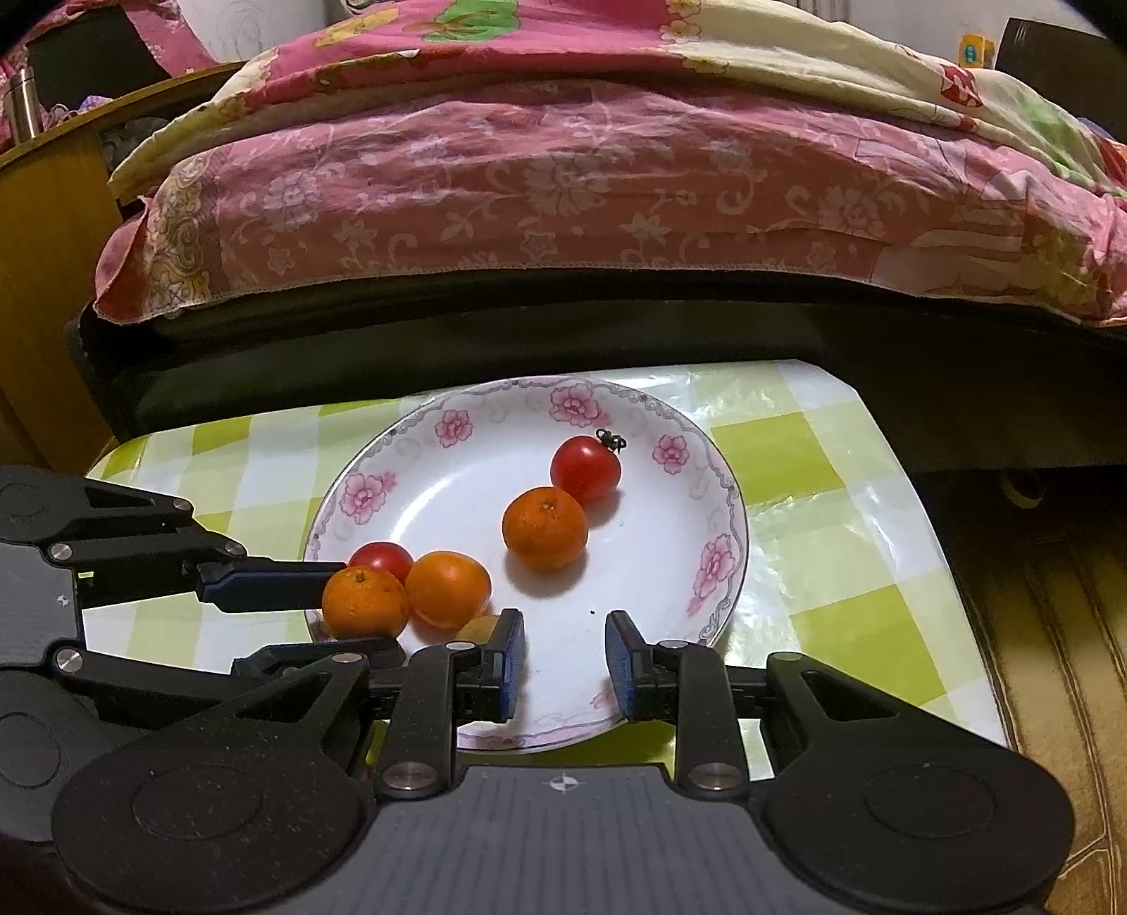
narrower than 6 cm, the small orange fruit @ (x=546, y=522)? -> Yes.
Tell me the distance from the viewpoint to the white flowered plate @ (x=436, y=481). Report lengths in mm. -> About 256 mm.
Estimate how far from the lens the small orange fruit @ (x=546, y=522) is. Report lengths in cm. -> About 20.4 cm.
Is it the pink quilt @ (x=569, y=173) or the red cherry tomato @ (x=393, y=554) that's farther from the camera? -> The pink quilt.
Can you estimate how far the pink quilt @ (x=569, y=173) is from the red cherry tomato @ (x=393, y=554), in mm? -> About 209 mm.
